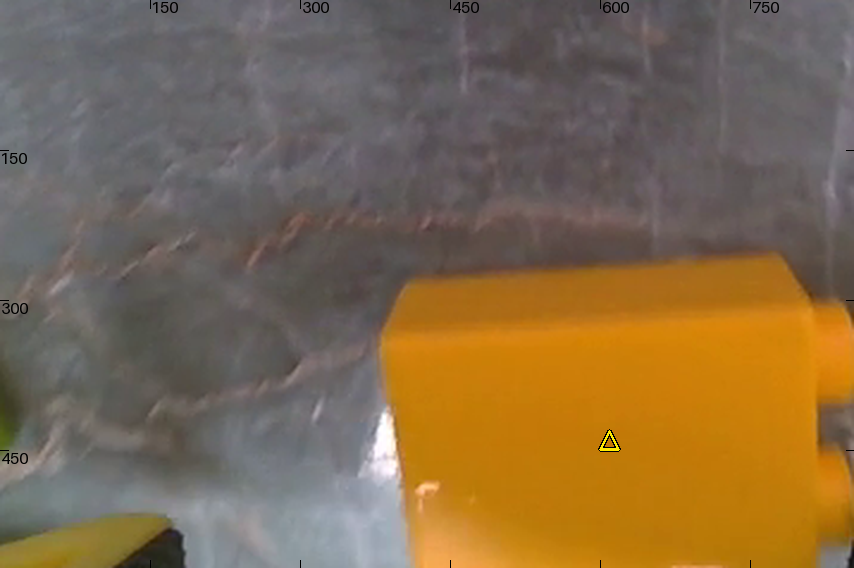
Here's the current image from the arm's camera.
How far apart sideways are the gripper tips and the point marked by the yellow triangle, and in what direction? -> Right 0.009 meters.
